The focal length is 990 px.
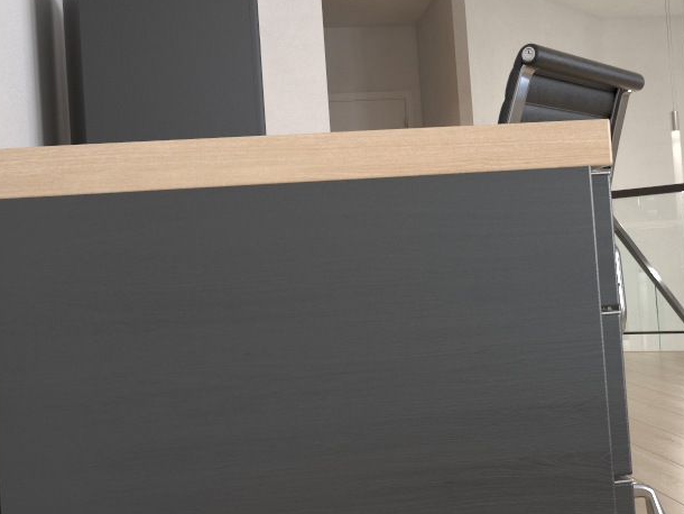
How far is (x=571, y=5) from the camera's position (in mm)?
8175

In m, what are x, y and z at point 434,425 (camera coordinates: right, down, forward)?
(0.08, 0.15, 0.86)

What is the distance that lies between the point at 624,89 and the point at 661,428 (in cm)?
181

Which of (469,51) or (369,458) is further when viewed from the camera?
(469,51)

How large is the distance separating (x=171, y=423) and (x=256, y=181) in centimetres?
21

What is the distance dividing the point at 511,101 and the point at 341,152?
0.90 metres

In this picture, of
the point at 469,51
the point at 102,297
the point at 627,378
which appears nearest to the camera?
the point at 102,297

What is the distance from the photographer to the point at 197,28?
1362 millimetres

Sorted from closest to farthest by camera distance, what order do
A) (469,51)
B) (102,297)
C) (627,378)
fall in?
(102,297) → (627,378) → (469,51)

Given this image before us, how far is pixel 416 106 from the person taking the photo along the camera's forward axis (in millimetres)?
8557

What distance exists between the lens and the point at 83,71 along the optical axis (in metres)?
1.31

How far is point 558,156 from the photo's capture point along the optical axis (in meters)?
0.88

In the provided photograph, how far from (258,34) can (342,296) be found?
647 millimetres

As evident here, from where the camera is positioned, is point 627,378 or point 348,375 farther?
point 627,378

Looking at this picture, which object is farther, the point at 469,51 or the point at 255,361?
the point at 469,51

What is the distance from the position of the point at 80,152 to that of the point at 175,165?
0.08 metres

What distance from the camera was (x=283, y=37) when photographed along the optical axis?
3.88 meters

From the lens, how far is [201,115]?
4.46 ft

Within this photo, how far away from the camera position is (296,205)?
0.86m

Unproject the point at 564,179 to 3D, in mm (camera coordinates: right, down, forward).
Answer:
(199, -69, 876)

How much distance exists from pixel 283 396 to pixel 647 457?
2377mm

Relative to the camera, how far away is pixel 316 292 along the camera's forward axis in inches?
33.7

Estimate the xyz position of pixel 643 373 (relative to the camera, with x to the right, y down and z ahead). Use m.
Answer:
(1.52, 0.59, 4.97)
